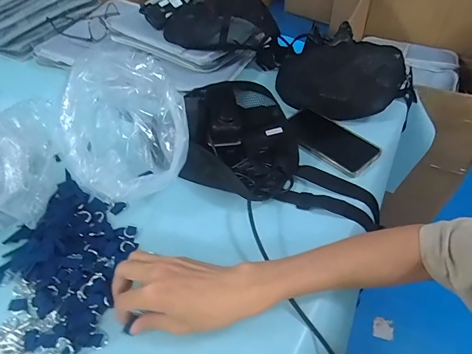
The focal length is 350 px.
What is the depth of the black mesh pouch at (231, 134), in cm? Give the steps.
Edges: (244, 81), (245, 197)
True size ~ 17.7 cm
Apparent size = sqrt((245 - 244)**2 + (197 - 81)**2) = 116 px
Distance from the camera = focal length * true size / apparent size = 350 * 17.7 / 116 = 53.4 cm
